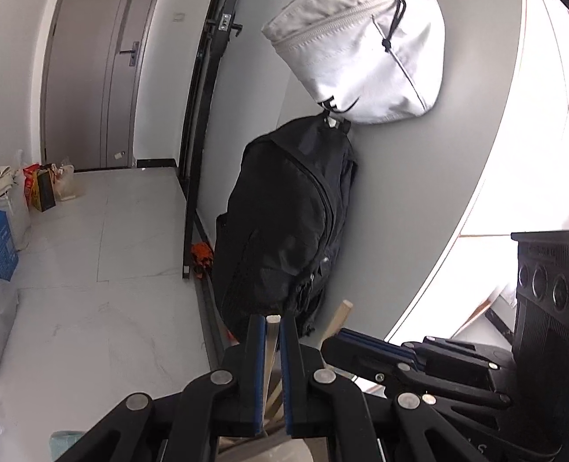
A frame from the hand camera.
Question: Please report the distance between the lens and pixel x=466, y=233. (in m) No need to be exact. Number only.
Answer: 0.35

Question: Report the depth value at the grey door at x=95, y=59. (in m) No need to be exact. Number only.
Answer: 1.39

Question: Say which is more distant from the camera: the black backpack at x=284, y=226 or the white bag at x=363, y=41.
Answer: black backpack

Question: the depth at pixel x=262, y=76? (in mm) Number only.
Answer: 766

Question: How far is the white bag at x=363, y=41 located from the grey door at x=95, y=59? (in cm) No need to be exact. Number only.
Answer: 222

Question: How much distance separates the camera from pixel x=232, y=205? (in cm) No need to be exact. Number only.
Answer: 54

